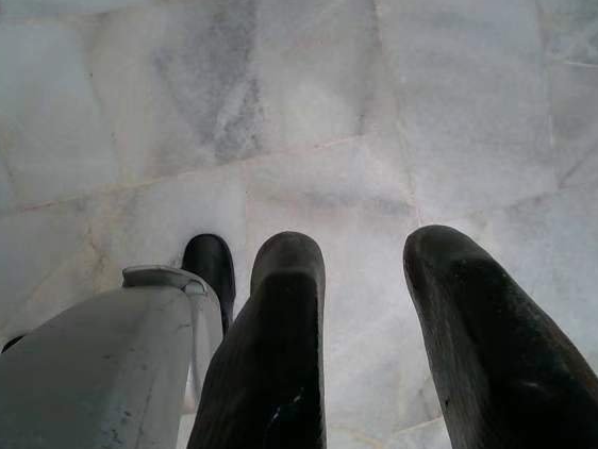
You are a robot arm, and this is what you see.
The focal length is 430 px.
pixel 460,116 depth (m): 0.657
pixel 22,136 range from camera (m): 0.612
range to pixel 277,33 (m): 0.632
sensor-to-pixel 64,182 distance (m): 0.615
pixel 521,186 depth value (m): 0.666
